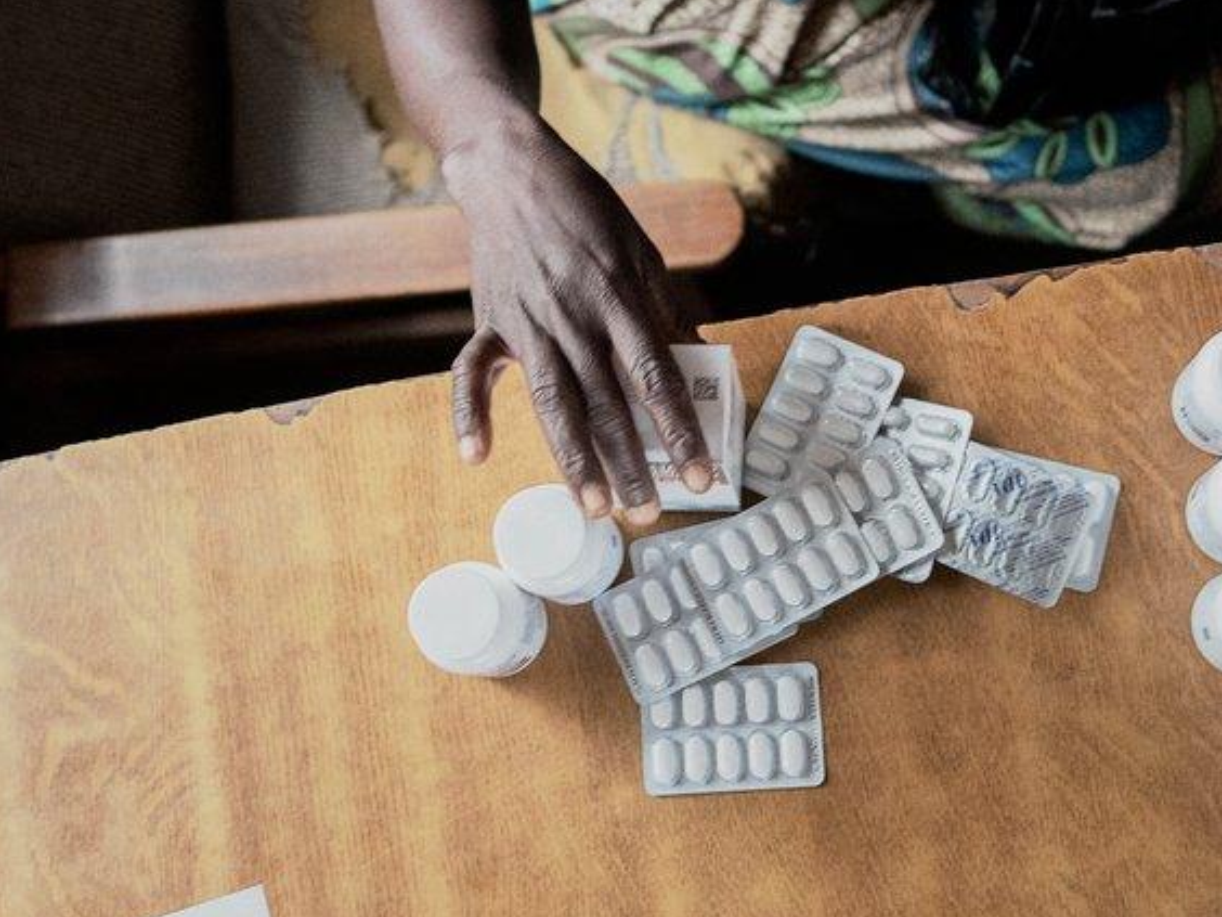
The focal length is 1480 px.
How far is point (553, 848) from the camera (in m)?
0.573
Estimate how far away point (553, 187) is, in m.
0.585
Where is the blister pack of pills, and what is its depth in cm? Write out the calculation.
Pixel: (735, 590)
Edges: (618, 657), (854, 523)
Span in pixels = √((854 − 618)² + (657 − 523)²) = 271 px
Real span ≈ 10.5 cm
Distance = focal length × real span / span in pixels = 1480 × 10.5 / 271 = 57.3 cm
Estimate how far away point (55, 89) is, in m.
0.745
